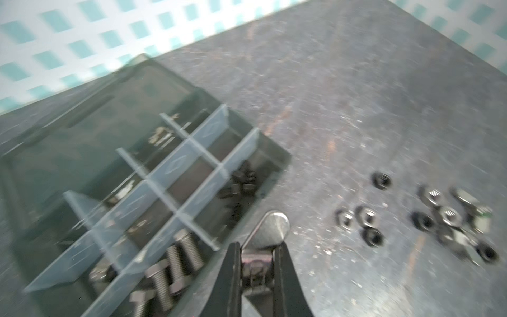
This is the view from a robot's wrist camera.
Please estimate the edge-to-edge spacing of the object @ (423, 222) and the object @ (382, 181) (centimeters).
5 centimeters.

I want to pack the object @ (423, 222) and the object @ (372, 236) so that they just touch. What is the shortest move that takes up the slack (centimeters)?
6 centimeters.

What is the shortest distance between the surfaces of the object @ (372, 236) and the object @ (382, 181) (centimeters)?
6 centimeters.

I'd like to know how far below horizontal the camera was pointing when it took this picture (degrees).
65 degrees.

